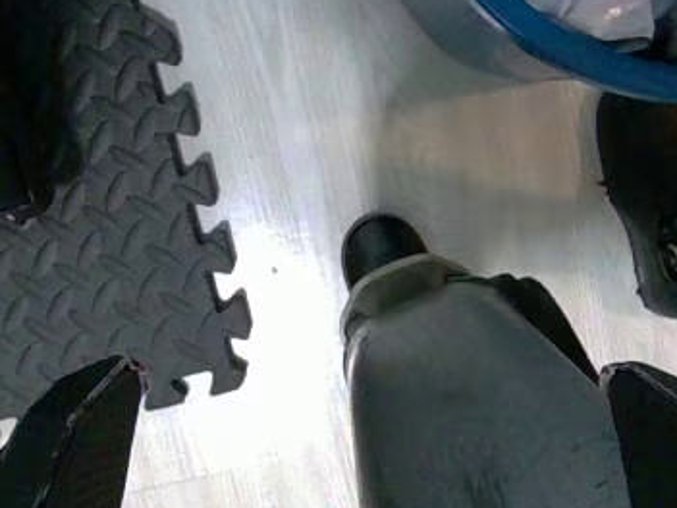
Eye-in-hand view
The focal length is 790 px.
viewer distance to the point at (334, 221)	596 mm
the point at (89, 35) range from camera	556 mm
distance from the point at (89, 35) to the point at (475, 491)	505 mm
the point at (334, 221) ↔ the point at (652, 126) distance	245 mm
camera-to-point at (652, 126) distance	584 mm
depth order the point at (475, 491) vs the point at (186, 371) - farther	the point at (186, 371)
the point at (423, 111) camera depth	586 mm
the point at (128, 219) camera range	575 mm
